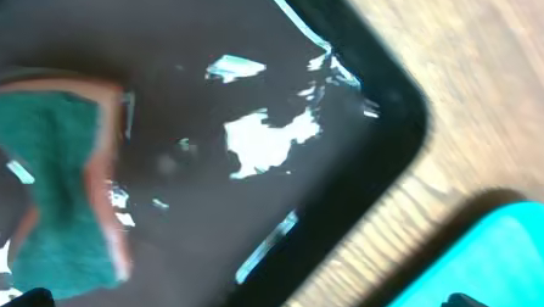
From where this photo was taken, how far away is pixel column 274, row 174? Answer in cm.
21.3 cm.
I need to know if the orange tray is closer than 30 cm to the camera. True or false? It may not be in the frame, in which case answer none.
none
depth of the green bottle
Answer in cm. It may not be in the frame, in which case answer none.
none
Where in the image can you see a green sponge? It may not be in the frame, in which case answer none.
column 59, row 206
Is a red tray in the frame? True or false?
False.
